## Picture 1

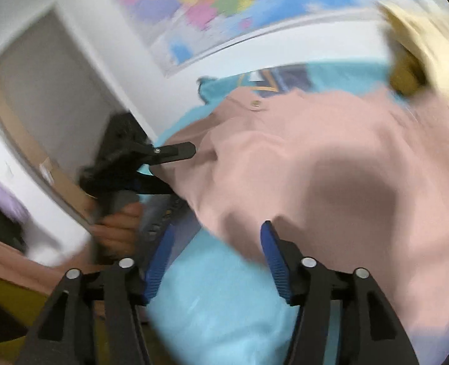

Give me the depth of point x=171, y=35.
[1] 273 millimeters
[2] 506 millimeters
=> 2
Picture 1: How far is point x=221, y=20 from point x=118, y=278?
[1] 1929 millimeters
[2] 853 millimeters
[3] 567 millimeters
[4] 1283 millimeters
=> 3
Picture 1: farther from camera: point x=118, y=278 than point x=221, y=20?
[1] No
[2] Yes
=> 1
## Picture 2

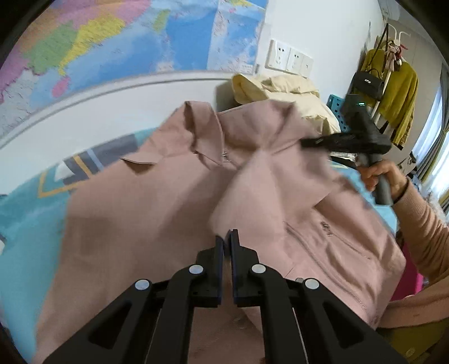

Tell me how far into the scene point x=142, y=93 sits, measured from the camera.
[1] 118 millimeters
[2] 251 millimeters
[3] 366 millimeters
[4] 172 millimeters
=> 2
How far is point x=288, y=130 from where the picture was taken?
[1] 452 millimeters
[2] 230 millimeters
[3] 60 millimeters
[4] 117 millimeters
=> 2
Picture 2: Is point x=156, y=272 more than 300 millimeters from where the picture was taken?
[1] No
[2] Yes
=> 1
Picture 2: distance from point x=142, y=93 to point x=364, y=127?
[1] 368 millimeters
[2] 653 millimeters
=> 1
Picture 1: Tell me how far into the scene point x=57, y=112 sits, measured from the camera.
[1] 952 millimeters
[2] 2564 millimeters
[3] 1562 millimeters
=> 1
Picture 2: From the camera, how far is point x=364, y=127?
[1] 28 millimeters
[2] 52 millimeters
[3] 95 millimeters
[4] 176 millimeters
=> 4
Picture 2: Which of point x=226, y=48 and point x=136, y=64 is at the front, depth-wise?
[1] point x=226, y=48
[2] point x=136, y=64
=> 2
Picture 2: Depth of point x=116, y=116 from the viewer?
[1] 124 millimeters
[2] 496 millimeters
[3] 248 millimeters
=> 3
